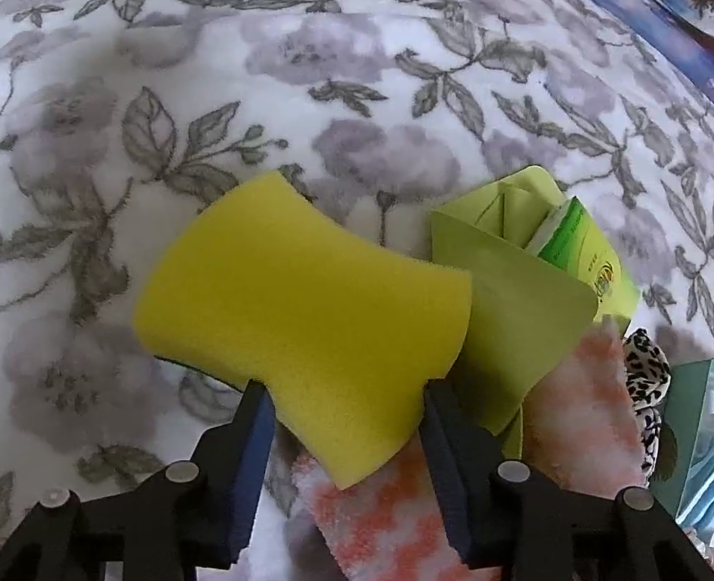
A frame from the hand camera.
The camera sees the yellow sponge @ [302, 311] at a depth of 0.124 m.
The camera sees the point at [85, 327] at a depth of 0.147 m.
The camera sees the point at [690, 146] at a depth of 0.267 m.
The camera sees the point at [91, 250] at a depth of 0.154 m.
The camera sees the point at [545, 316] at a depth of 0.136 m.
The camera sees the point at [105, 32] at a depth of 0.178 m.
